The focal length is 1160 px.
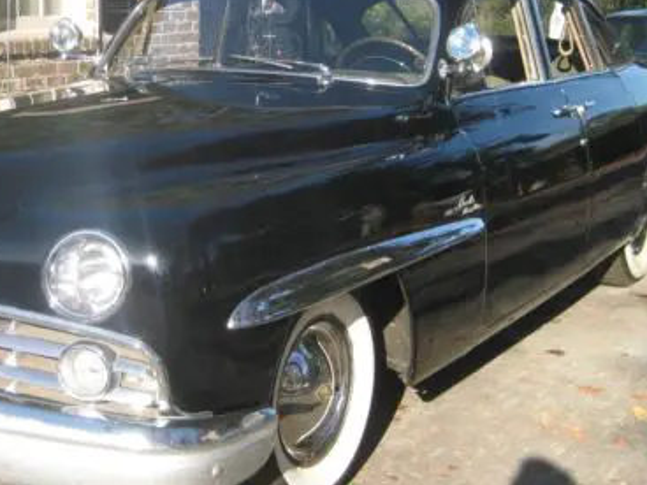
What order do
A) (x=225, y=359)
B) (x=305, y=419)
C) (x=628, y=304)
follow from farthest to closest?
(x=628, y=304) → (x=305, y=419) → (x=225, y=359)

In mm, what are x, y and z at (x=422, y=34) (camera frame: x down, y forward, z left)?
(-792, 4402, -378)

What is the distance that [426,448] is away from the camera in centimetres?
437

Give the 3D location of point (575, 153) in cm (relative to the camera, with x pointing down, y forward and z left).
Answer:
(-39, 509, -109)

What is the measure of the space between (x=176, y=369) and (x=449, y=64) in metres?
1.84

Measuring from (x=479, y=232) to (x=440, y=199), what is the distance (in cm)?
29

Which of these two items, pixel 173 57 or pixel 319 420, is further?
pixel 173 57

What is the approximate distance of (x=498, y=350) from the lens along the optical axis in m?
5.51

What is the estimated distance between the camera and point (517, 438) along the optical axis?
4.49m

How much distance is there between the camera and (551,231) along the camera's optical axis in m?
4.86

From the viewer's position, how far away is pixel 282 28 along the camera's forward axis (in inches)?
181

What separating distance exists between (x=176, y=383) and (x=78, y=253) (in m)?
0.42

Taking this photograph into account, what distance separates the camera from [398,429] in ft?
14.9

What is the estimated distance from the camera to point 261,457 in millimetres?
3199

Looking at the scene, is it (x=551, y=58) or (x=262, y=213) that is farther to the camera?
(x=551, y=58)

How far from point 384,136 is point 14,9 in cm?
621

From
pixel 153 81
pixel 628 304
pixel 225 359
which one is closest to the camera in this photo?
pixel 225 359

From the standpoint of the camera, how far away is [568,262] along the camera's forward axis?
5172mm

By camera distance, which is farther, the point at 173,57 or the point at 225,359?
the point at 173,57

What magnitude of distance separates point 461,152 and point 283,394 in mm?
1183

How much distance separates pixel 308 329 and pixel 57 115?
3.97 ft

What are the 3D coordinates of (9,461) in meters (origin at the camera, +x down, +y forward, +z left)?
(0.57, 2.99, 0.81)

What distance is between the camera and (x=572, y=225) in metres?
5.09
